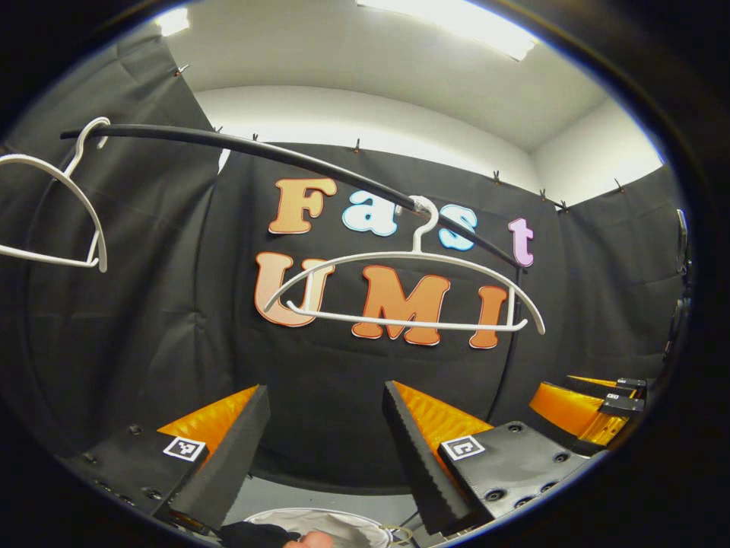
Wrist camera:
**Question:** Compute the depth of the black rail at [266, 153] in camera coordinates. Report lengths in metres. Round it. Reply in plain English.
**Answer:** Somewhere near 0.21 m.

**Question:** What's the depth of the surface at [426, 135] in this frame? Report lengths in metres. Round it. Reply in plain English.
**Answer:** About 1.33 m from the camera.

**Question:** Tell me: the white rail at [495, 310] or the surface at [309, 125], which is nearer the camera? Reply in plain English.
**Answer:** This photo doesn't show any white rail.

